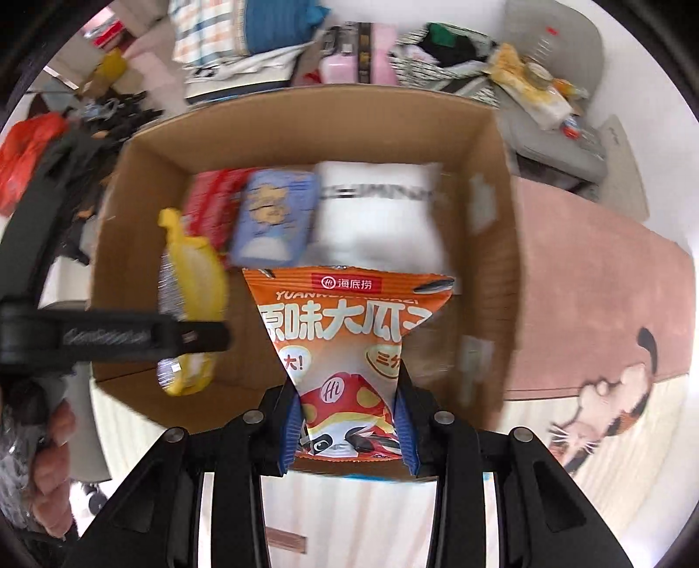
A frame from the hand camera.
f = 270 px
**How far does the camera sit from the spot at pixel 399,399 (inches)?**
3.6in

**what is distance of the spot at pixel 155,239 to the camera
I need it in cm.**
22.7cm

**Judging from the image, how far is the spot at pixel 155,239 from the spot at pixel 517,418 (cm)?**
41.3cm

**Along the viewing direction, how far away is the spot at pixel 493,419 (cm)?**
15.2cm

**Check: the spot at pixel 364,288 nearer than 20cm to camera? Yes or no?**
yes

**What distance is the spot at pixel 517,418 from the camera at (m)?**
0.212m

